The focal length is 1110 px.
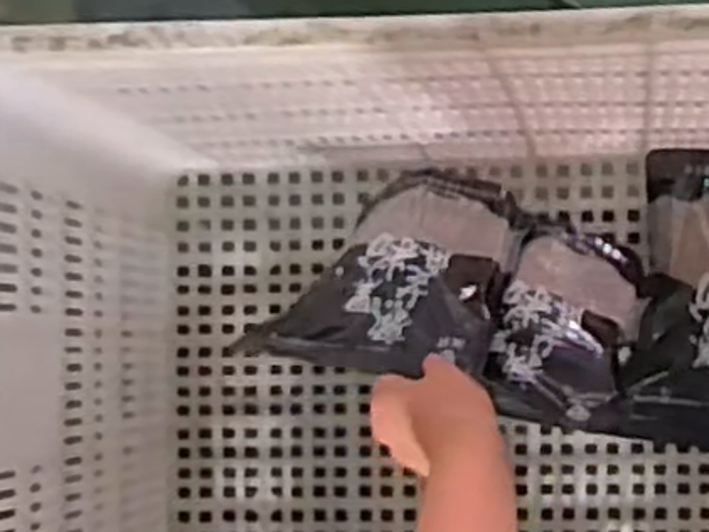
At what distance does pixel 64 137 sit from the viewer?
868 mm

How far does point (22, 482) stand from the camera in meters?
0.807

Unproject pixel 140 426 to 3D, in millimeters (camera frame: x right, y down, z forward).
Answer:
(-171, 136, 974)

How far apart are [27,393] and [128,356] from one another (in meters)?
0.152

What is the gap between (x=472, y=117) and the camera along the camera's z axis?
0.835 metres

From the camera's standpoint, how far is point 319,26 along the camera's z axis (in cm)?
65.3

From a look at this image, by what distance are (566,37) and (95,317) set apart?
1.516ft

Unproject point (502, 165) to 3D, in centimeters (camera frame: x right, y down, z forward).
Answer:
(13.2, -8.7, 96.8)

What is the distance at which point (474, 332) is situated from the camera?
798 millimetres

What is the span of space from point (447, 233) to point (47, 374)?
315 millimetres

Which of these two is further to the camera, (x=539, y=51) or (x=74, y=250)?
(x=74, y=250)

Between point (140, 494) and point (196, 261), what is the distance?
20.7 cm

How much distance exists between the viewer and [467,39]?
63.7cm

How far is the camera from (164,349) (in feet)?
3.344

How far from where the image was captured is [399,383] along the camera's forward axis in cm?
71.3

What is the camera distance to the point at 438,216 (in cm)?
91.8

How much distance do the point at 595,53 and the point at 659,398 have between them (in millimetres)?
395

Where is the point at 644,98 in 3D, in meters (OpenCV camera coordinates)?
(0.200, -0.115, 0.745)

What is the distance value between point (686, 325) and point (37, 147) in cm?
51.1
